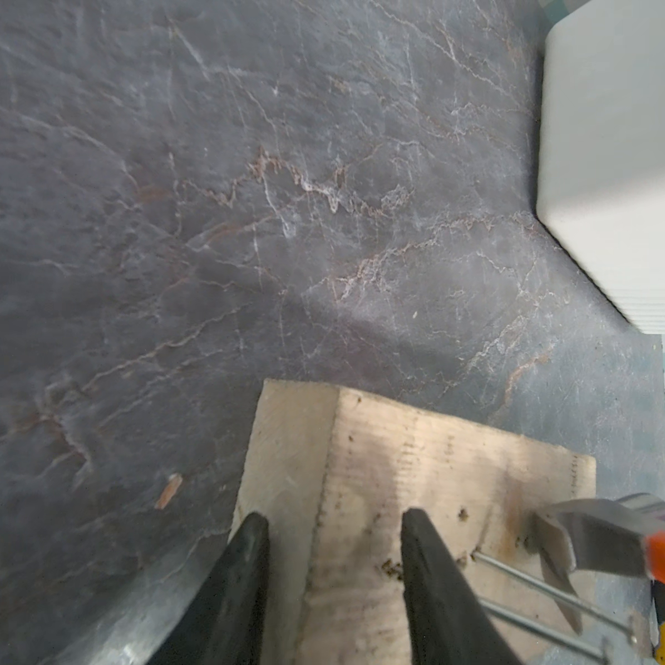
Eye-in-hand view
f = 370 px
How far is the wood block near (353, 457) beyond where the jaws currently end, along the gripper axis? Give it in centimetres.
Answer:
0.6
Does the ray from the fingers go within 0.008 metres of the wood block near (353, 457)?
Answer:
No
